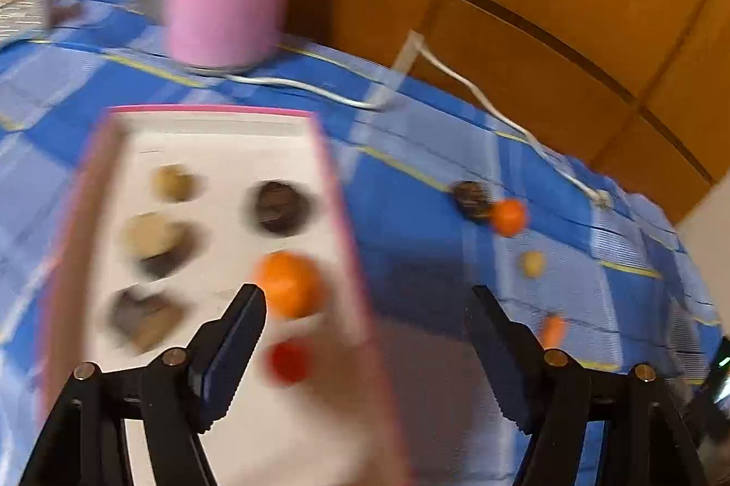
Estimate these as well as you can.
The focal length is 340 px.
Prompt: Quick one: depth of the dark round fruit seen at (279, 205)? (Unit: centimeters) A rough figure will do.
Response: about 22 cm

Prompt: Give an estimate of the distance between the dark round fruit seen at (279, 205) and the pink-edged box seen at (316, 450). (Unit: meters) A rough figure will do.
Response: about 0.16 m

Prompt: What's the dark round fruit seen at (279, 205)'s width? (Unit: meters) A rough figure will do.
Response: about 0.04 m

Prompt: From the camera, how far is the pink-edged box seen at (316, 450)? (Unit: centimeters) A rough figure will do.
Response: about 15 cm

